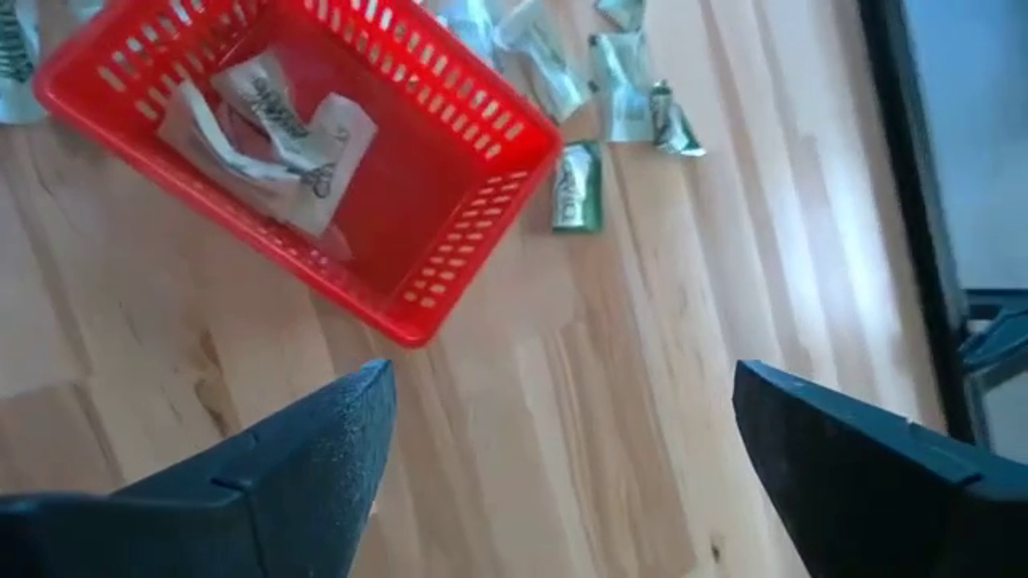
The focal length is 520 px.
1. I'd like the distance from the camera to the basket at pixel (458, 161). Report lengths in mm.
266 mm
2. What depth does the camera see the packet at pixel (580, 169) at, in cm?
28.4 cm
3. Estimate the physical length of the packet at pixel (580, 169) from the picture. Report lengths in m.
0.048 m
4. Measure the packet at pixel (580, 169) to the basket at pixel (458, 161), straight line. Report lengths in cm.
6.7 cm
